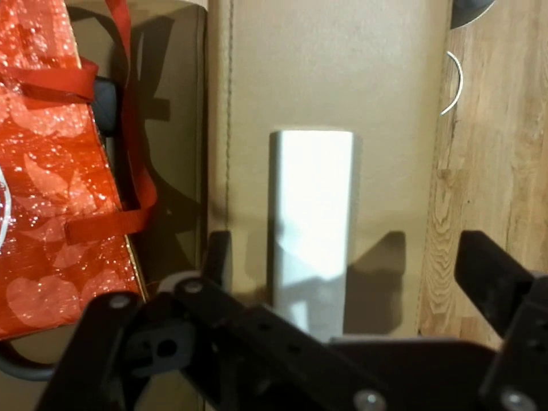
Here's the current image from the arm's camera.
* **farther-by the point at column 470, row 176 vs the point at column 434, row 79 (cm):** 78.6
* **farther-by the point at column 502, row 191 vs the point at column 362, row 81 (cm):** 80.7
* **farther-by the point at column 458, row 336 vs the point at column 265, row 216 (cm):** 85.3
